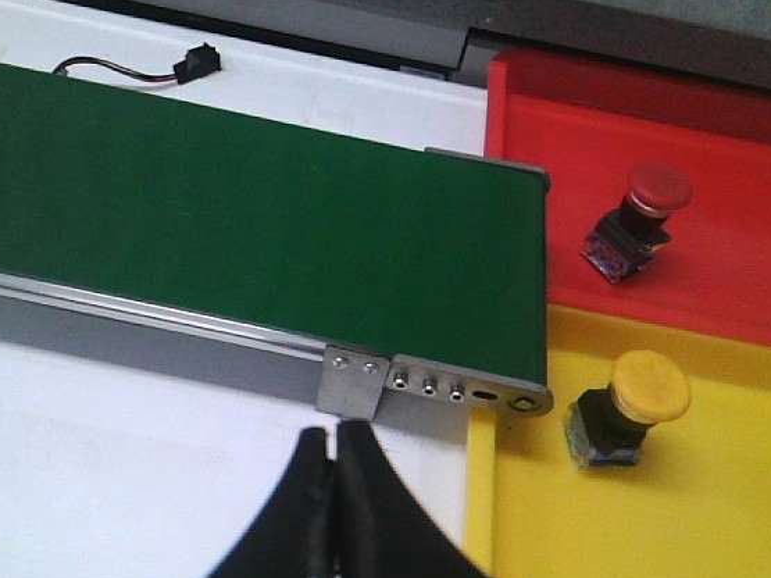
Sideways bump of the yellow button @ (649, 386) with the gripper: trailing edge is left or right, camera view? left
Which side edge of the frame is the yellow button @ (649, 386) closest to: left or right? right
